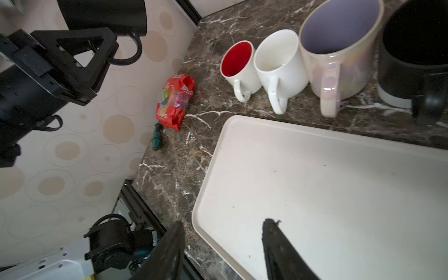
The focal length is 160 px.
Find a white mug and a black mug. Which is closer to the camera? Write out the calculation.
White mug: pixel (241, 78), depth: about 33.2 cm
Black mug: pixel (403, 62), depth: about 15.6 cm
Comparison: 15.6 < 33.2
Closer: black mug
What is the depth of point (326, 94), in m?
0.199
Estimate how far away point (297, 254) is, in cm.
6.6
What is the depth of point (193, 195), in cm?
40.7
